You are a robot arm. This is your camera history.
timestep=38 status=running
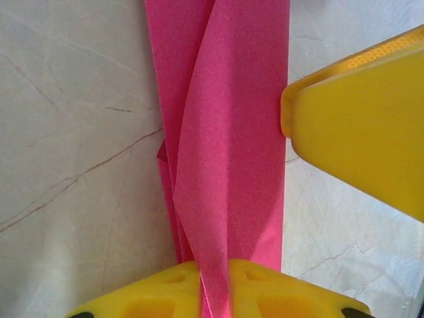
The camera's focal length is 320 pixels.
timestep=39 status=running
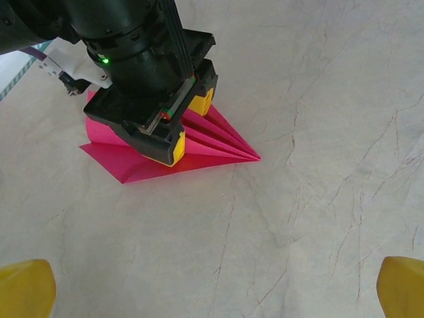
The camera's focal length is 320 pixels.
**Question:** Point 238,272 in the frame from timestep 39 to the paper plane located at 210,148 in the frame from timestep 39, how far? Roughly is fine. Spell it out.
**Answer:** eleven centimetres

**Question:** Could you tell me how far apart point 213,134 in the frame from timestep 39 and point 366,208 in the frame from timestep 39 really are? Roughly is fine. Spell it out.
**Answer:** fourteen centimetres

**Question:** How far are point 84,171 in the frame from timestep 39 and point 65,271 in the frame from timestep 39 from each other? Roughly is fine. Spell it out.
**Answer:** eleven centimetres

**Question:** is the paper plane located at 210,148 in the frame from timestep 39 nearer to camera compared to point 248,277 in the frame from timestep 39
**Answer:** no

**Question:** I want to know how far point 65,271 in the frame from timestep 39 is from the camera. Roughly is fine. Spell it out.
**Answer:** thirty centimetres

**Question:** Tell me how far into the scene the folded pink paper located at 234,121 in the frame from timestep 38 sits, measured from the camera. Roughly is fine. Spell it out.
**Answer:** ten centimetres

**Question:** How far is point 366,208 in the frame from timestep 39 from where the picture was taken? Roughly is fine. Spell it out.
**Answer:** twenty-four centimetres

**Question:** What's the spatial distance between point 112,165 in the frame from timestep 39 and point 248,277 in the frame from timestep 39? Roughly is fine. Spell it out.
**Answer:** eighteen centimetres

